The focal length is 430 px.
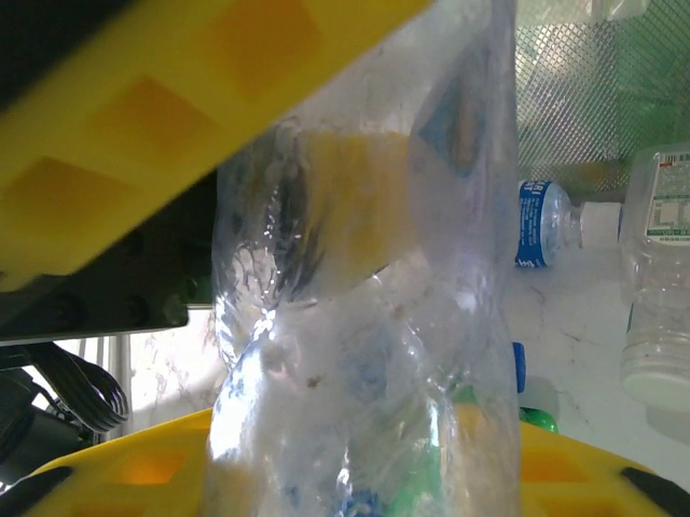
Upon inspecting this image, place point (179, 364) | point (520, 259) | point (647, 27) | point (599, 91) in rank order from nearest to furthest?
point (647, 27), point (599, 91), point (520, 259), point (179, 364)

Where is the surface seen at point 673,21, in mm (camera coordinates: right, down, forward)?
(178, -131, 229)

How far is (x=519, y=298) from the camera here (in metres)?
0.310

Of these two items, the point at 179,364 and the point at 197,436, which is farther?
the point at 179,364

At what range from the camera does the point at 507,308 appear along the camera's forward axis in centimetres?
30.9

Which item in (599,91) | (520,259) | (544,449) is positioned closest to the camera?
(544,449)

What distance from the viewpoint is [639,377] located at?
0.205 meters

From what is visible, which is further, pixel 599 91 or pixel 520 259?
pixel 520 259

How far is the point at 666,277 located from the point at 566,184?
0.120 metres

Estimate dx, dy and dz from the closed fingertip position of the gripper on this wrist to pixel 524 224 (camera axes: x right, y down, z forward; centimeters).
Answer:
(12.0, -6.1, 19.1)

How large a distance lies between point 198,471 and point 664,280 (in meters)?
0.250

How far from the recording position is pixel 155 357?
46.4 cm

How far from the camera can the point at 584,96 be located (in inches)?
10.46

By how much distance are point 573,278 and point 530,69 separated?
14.5 cm

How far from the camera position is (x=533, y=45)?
0.819 ft

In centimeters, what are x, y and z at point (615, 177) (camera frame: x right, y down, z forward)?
(19.7, -6.2, 30.6)

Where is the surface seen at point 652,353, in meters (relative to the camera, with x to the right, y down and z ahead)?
(0.150, 0.045, 0.205)

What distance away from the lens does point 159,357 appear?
462 mm

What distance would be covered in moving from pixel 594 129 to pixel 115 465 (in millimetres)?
320

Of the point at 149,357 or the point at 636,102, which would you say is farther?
the point at 149,357

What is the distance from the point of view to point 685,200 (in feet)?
0.769

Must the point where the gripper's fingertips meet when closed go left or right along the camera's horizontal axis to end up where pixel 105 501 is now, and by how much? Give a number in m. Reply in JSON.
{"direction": "left", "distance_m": 0.033}

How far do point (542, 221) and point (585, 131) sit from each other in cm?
6.9

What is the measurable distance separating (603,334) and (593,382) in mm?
34

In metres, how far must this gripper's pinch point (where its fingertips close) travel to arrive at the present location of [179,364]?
0.390

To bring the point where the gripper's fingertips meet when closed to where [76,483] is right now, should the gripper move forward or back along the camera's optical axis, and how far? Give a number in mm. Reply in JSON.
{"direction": "back", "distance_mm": 34}

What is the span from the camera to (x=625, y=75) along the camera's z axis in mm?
251
